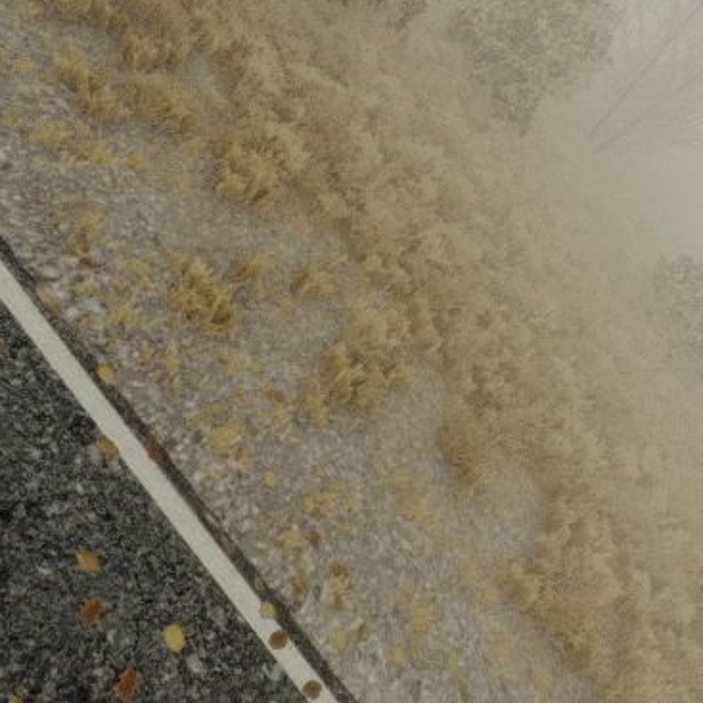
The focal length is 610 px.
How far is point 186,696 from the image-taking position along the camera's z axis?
4010 mm

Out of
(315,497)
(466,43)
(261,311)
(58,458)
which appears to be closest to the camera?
(58,458)

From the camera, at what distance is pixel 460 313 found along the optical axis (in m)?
8.07

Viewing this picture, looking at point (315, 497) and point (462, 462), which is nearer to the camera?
point (315, 497)

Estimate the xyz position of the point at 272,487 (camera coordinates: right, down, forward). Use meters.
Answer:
(-0.58, 1.03, 5.16)

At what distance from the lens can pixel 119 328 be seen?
194 inches

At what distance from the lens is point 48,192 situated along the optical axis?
509 cm

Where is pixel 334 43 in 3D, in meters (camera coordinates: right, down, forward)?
(-0.26, -4.74, 8.93)

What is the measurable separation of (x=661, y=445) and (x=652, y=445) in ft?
3.42

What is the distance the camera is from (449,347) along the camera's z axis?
7470 mm

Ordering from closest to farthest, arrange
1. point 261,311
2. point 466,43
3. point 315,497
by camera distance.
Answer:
point 315,497, point 261,311, point 466,43

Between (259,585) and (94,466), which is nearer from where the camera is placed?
(94,466)

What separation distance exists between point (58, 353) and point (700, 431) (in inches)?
446

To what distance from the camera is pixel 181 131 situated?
20.9 ft

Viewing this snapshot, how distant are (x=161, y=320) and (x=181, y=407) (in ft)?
2.33

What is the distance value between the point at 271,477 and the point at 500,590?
2764mm

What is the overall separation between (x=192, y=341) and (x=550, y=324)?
6.08 meters

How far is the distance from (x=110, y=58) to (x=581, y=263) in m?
9.31

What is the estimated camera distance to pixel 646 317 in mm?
12606

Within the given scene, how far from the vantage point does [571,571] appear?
698 cm

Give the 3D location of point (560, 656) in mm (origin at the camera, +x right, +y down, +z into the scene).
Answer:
(2143, 3017, 6451)

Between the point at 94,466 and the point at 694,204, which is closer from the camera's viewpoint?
the point at 94,466

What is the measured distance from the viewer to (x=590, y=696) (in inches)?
255
